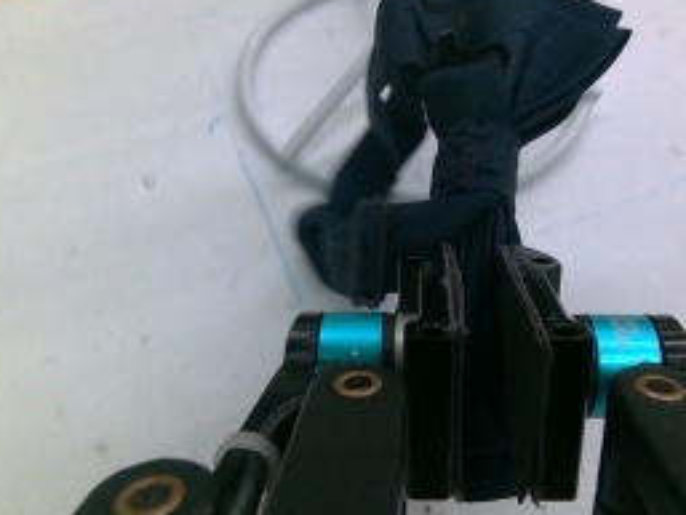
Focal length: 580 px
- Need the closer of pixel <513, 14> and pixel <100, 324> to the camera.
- pixel <513, 14>
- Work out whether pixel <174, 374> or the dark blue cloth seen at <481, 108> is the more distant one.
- pixel <174, 374>
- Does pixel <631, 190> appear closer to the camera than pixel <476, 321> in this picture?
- nope
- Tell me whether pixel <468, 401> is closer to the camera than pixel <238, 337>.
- yep
